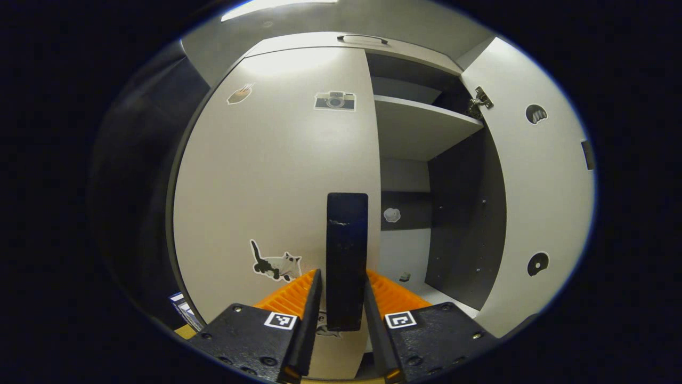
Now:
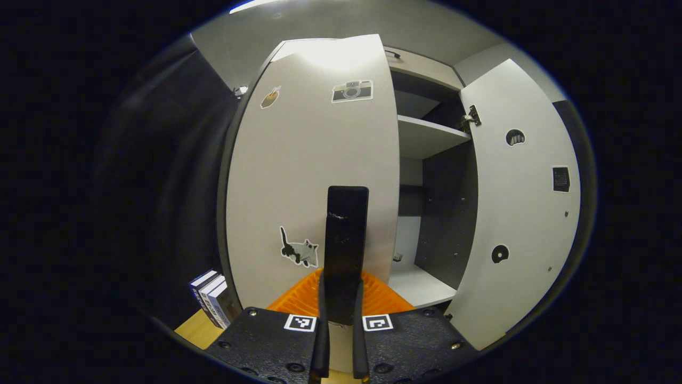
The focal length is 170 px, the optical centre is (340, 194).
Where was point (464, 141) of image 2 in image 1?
[477, 129]
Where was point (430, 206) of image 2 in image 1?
[441, 214]
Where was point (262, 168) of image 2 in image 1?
[210, 169]
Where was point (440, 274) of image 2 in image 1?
[459, 294]
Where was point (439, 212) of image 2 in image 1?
[454, 220]
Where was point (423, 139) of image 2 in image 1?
[427, 131]
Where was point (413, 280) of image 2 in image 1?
hidden
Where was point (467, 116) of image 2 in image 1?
[474, 100]
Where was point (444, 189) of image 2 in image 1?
[457, 192]
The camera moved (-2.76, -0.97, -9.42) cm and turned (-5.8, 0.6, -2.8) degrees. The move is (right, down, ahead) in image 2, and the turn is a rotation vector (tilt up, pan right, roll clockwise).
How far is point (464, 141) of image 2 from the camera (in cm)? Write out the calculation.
Match in image 1: (477, 129)
Lens distortion: too large to triangulate
Estimated depth: about 32.2 cm
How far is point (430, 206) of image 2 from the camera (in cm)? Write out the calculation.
Match in image 1: (441, 214)
Lens distortion: too large to triangulate
Estimated depth: about 50.4 cm
